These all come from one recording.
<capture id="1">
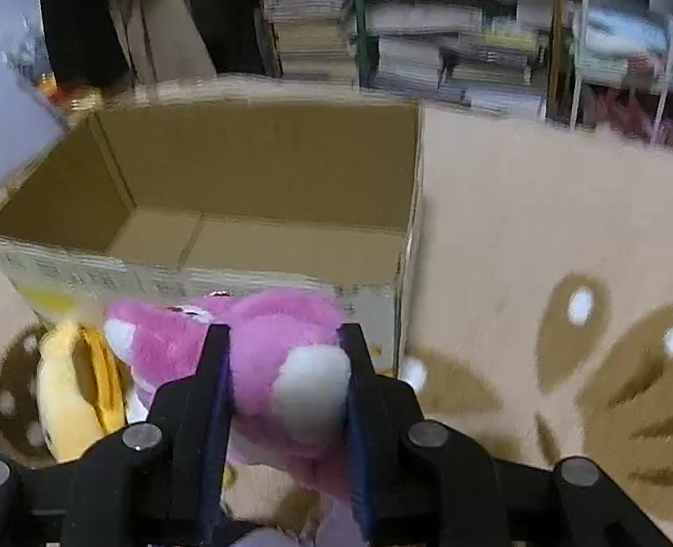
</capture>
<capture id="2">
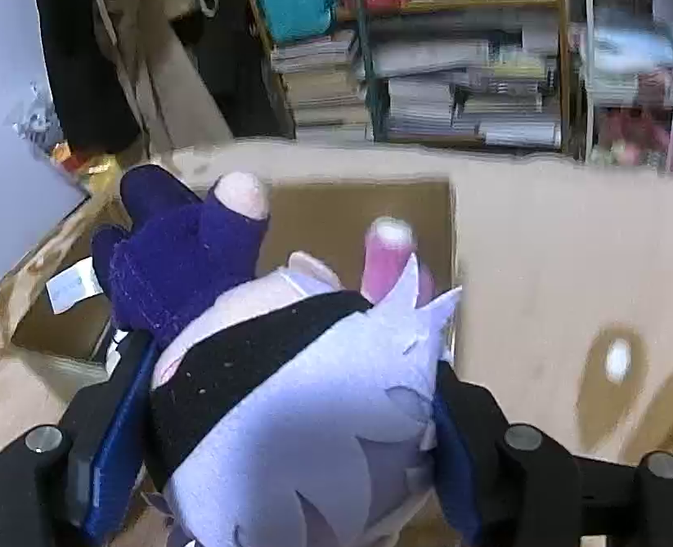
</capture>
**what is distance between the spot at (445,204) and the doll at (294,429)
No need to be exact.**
They're about 227 millimeters apart.

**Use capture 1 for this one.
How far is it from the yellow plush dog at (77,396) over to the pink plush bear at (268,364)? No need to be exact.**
Just about 185 millimeters.

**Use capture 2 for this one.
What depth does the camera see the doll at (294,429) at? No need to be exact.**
About 85 millimeters.

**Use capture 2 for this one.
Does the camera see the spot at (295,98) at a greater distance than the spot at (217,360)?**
yes

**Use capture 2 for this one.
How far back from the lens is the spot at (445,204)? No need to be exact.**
The spot at (445,204) sits about 290 millimeters away.

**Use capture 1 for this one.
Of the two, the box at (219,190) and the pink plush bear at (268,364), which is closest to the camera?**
The pink plush bear is in front.

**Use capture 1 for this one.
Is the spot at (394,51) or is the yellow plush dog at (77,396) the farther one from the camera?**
The spot at (394,51) is more distant.

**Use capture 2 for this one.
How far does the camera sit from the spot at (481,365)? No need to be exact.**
Close to 321 millimeters.

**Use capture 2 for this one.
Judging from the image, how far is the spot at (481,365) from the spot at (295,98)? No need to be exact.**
I get 967 millimeters.

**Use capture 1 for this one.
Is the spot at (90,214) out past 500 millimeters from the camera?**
no

